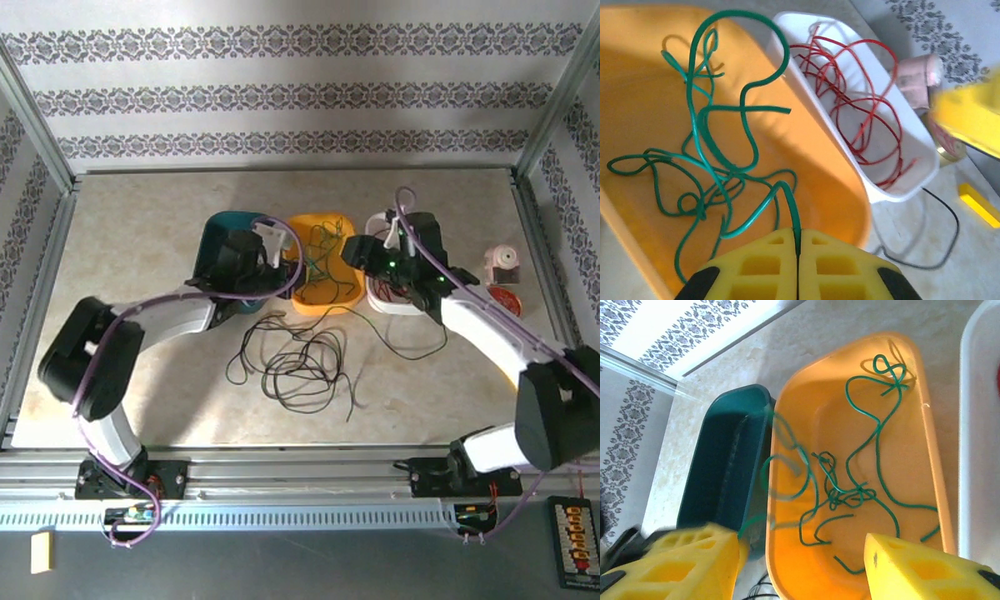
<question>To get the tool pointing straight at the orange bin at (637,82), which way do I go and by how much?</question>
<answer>Left by 142 mm and up by 33 mm</answer>
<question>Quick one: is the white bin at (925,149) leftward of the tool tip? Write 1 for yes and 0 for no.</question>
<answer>0</answer>
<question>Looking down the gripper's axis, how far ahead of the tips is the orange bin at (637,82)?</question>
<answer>150 mm</answer>
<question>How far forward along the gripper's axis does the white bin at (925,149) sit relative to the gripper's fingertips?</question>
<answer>215 mm</answer>
